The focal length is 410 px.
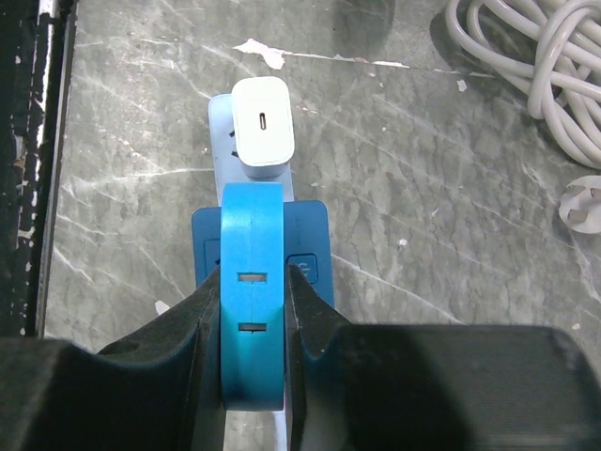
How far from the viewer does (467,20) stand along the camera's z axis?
0.903ft

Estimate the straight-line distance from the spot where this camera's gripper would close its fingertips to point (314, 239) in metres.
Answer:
0.038

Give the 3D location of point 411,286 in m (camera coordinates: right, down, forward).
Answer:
(0.072, 0.040, 0.271)

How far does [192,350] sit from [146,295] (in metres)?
0.191

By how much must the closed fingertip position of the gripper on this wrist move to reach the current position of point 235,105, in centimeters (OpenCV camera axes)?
(-1.6, -7.5, 4.3)

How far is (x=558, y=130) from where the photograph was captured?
0.265 meters

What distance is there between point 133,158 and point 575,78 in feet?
0.899

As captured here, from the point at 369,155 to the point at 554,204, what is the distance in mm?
130

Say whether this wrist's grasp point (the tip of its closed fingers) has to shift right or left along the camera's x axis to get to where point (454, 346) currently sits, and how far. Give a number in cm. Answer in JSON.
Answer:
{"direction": "right", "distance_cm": 2.7}

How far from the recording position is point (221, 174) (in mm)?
232

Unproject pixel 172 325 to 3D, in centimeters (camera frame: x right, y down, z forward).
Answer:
(-2.8, 2.2, 8.7)

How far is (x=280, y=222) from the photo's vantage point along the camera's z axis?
0.111m

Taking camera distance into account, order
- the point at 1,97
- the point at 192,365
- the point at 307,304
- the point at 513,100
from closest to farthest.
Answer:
the point at 192,365, the point at 307,304, the point at 1,97, the point at 513,100

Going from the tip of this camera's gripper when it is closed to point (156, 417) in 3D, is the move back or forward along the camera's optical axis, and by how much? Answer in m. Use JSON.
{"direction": "back", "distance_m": 0.094}

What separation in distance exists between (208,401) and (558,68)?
0.283m

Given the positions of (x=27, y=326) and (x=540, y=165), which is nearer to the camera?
(x=27, y=326)

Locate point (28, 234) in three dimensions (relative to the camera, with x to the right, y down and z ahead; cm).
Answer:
(-17.2, 0.6, 24.5)

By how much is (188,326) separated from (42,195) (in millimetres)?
216

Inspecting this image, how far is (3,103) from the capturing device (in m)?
0.244

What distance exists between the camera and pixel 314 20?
26.7 cm

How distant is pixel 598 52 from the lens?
257 mm

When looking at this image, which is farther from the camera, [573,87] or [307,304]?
[573,87]

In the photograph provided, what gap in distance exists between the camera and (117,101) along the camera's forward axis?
253 mm

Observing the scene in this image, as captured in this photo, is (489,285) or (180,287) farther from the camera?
(489,285)

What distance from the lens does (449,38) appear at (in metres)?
0.276

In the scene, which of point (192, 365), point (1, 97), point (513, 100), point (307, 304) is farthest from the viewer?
point (513, 100)

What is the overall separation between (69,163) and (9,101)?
5.4cm
